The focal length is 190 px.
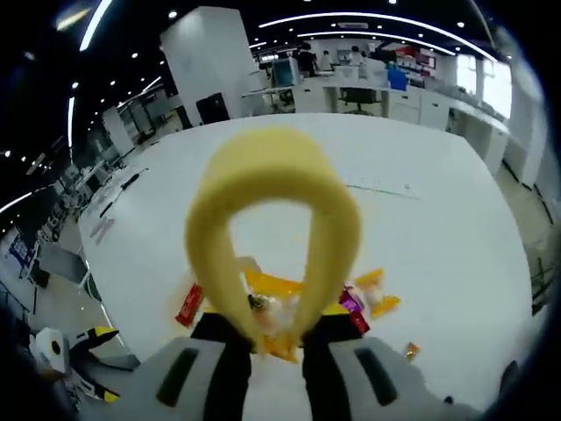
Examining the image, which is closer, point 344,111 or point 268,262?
point 268,262

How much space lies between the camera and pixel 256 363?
20.1 cm

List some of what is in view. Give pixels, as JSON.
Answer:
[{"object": "table", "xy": [456, 237]}]

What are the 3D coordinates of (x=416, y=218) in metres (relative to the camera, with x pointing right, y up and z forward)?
(0.299, -0.009, 0.308)

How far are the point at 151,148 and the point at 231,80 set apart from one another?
178.4 cm

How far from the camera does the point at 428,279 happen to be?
221mm

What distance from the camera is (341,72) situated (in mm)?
1524

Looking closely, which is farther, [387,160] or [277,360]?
[387,160]

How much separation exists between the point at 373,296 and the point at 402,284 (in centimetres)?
6.3

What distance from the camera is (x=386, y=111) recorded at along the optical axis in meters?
1.718

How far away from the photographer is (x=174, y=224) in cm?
45.4

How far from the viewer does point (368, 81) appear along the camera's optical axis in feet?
4.992

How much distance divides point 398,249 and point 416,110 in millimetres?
2090

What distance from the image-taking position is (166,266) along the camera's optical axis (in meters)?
0.359

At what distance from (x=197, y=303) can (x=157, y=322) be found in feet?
0.385

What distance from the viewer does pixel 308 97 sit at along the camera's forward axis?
6.108ft

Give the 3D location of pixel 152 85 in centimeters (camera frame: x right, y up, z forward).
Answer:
(-396.2, 412.3, 376.0)

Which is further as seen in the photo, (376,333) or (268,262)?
(268,262)
